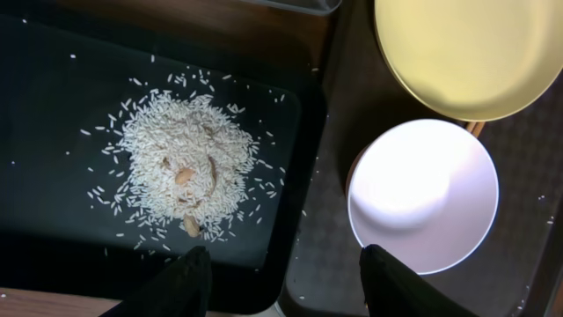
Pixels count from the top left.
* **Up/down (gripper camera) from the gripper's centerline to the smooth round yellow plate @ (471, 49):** up
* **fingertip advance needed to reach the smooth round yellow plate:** 20.0 centimetres
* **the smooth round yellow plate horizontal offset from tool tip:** right by 16.9 centimetres
